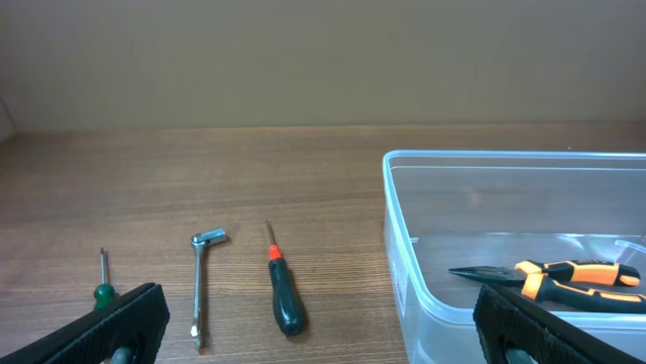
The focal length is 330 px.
Input: fingertips to the green-handled screwdriver located at <104, 292> under 17 inches?
Output: Yes
Input: fingertips to the wrench located at <209, 238> under 5 inches?
Output: No
